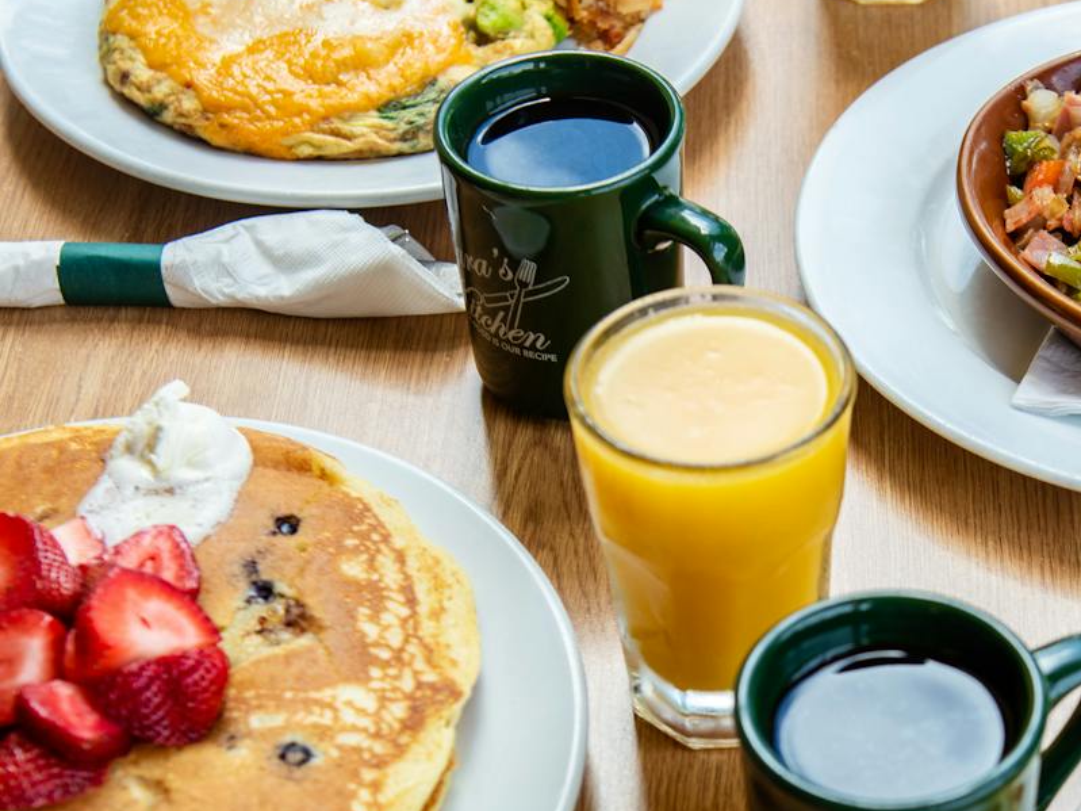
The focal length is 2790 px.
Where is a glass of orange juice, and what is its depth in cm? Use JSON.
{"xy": [709, 484], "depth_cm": 77.3}
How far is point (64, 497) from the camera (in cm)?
83.8
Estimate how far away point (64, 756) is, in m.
0.765
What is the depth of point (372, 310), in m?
0.968
